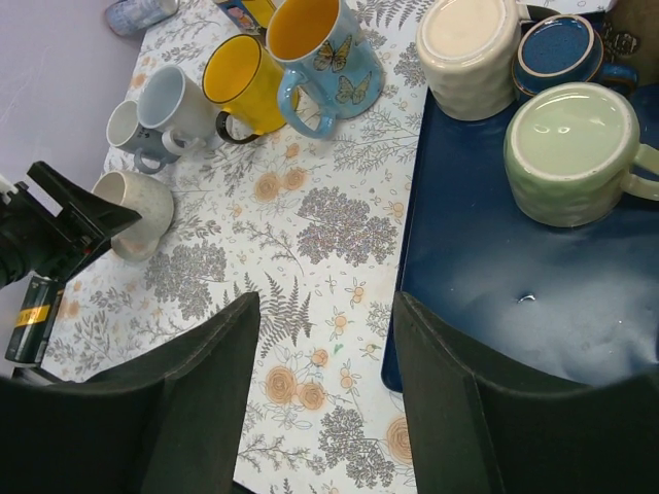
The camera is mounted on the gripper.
### Would turning the camera to the right make the dark blue mug at (561, 50) drift toward the edge of the frame?
no

### Cutting the print down the middle and keeping only the right piece, would you still have most of the dark blue mug at (561, 50)?
yes

